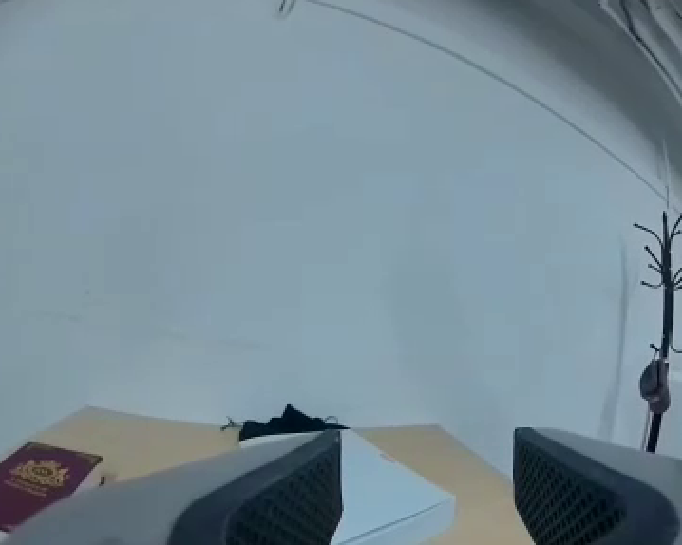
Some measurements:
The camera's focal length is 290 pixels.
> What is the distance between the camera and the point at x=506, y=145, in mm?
931
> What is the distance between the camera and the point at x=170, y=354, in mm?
689
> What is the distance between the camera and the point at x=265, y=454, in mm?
72
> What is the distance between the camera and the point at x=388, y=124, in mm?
849
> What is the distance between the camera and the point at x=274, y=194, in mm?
773
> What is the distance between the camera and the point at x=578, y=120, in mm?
1044
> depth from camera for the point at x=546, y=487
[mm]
51
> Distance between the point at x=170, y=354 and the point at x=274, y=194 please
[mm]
474
